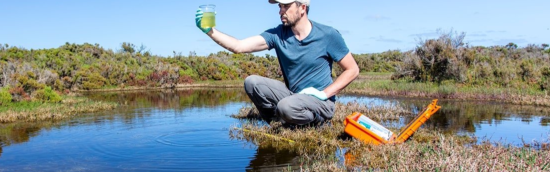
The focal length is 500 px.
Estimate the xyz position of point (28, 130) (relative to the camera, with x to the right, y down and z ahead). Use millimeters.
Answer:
(-4696, 848, 8965)

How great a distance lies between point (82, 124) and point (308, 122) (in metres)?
5.87

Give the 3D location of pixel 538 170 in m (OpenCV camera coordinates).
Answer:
(1.91, 0.62, 3.89)

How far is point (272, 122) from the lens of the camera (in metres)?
7.58

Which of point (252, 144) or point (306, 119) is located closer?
point (306, 119)

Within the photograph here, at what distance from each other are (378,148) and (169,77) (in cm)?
2550

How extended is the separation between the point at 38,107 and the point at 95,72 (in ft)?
54.5

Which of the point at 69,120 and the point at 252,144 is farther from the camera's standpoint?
the point at 69,120

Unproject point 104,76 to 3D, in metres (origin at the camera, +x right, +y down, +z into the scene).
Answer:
(-10.28, -0.60, 28.92)

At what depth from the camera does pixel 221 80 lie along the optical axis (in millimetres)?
37358

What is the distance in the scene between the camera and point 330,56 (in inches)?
226

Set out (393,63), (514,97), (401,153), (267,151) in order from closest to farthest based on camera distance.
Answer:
1. (401,153)
2. (267,151)
3. (514,97)
4. (393,63)

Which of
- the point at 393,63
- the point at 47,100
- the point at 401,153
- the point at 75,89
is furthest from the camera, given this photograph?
the point at 393,63

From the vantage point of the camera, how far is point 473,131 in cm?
965

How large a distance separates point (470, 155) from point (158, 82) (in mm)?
26123

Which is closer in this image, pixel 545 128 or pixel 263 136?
pixel 263 136

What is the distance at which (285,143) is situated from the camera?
22.8ft

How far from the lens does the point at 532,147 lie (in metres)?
7.00

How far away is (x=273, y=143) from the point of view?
7.00 metres

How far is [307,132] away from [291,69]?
1.57m

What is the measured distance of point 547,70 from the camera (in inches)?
804

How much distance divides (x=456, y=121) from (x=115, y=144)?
789 centimetres

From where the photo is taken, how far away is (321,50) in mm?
5620
